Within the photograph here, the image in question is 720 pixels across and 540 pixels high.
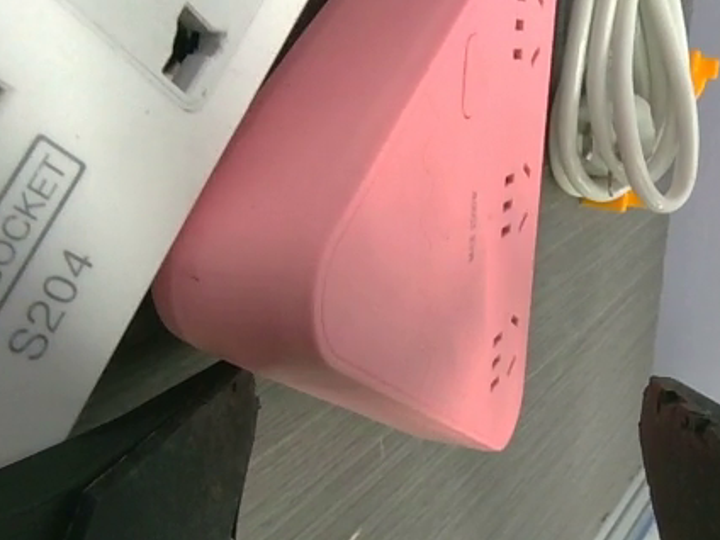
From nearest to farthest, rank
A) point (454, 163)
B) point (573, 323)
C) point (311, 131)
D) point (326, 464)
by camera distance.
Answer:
point (311, 131) < point (454, 163) < point (326, 464) < point (573, 323)

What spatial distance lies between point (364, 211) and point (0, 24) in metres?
0.054

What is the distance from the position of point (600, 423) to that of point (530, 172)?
0.232 m

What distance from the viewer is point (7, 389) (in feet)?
0.319

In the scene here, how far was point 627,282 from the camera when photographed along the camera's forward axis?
36.6 cm

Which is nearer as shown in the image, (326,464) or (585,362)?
(326,464)

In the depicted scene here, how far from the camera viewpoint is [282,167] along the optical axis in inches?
4.69

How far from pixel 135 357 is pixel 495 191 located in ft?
0.277

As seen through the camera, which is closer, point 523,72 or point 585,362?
point 523,72

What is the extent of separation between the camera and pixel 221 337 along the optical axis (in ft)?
0.398

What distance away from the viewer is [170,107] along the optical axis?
0.348 ft

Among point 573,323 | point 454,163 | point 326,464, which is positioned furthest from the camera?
point 573,323

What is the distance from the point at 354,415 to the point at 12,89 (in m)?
0.136

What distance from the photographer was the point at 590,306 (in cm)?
32.9

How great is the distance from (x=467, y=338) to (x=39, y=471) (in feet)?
0.319

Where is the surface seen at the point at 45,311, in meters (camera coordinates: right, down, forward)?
(-0.039, 0.005, 0.099)

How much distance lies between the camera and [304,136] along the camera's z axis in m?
0.122

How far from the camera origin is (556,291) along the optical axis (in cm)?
29.5

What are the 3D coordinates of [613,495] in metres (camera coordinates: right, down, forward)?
(0.156, 0.138, 0.428)

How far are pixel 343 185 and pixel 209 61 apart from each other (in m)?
0.026

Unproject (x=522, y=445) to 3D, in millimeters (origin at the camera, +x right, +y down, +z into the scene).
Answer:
(69, 74, 301)

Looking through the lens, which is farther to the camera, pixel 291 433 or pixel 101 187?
pixel 291 433

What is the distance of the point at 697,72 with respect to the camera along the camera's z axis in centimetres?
28.1
